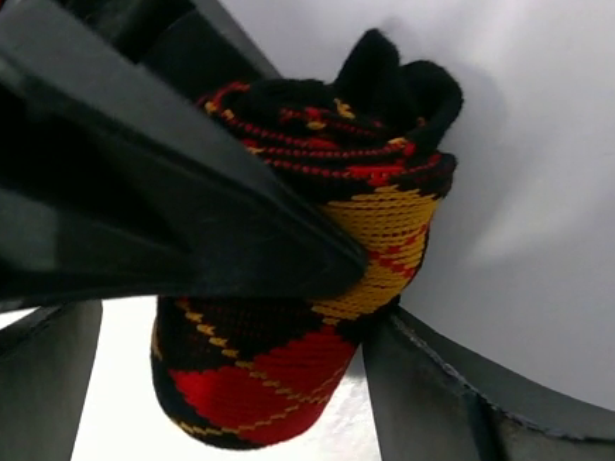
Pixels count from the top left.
How far from the spot at 251,203 is the spot at 256,110 (millimetres)? Answer in a sentence.
The segment joining the spot at 256,110 and the spot at 251,203 has a length of 23 millimetres.
How far from the spot at 492,422 is the spot at 85,439 (millimetres)? Answer in a sentence.
The segment joining the spot at 85,439 and the spot at 492,422 has a length of 199 millimetres.
How far from the spot at 380,27 is the spot at 567,374 (millimetres)? Answer in a sentence.
The segment joining the spot at 567,374 and the spot at 380,27 has a length of 96 millimetres.
Would you say the spot at 473,134 lies more than 96 millimetres from where the camera is?
yes
